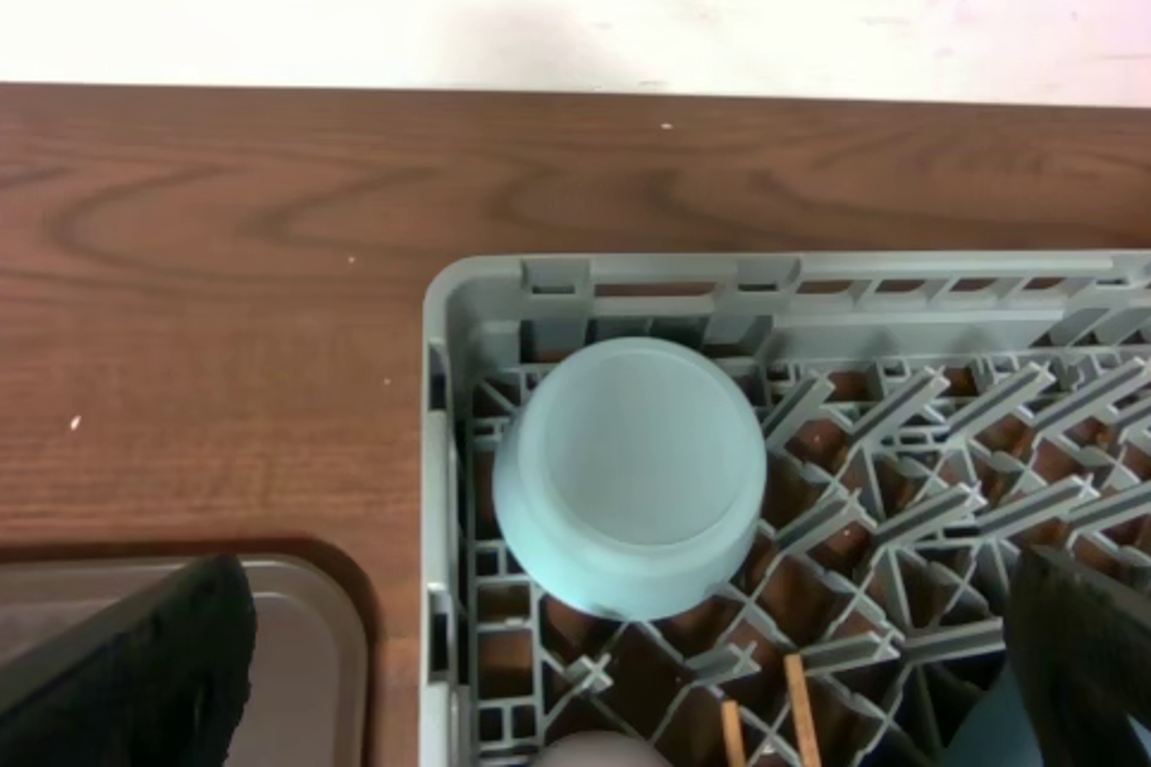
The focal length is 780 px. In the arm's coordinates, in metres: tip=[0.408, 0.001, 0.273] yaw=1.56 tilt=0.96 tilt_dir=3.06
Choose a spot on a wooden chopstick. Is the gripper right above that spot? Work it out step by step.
Wooden chopstick: at (791, 660)
Where the gripper would land: (542, 736)
Gap right in the picture ≈ 0.108 m
Gap up in the picture ≈ 0.031 m
Picture right, in the arm's axes = (cos(yaw), sin(yaw)) = (cos(1.56), sin(1.56)) = (0.011, 1.000)
Picture up, in the arm's axes = (-sin(yaw), cos(yaw)) = (-1.000, 0.011)
Move = gap right · picture right + gap up · picture up = 0.108 · (0.011, 1.000) + 0.031 · (-1.000, 0.011) = (-0.030, 0.108) m
Goal = tip + move = (0.408, 0.001) + (-0.030, 0.108) = (0.378, 0.109) m
Length of the move = √((-0.030)² + 0.108²) = 0.112 m
Lined up (within 0.02 m)? 0.112 ≥ 0.02, so no
